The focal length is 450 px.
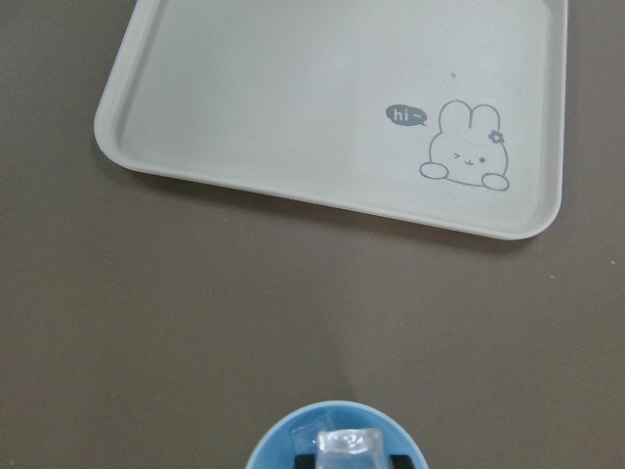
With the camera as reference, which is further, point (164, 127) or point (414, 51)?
point (414, 51)

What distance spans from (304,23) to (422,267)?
198mm

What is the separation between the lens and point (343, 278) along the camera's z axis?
0.931 ft

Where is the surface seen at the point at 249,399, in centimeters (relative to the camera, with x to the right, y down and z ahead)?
(-3.7, 9.7, 26.3)

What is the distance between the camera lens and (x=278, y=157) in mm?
304

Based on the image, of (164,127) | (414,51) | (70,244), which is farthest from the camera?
(414,51)

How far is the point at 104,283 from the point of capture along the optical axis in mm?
280

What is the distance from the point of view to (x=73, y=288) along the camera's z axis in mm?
279

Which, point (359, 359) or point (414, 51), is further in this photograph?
point (414, 51)

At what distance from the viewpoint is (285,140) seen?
1.009 ft

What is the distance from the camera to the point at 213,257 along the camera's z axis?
0.29 m

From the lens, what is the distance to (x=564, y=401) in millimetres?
266

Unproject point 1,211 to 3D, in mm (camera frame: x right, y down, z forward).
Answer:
(-202, -14, 291)

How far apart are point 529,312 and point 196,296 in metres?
0.21

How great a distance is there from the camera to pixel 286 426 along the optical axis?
0.18 meters

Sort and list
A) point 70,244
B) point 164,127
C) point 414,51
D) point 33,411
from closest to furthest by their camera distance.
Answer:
point 33,411
point 70,244
point 164,127
point 414,51

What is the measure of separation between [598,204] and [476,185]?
0.270ft

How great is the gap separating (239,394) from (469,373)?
0.14 metres

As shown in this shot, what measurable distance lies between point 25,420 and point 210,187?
0.17m

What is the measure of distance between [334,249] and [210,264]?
0.08 metres

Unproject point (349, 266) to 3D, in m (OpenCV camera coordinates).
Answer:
(0.022, 0.021, 0.286)

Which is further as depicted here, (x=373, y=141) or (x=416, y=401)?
(x=373, y=141)

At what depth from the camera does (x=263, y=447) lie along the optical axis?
18.3cm
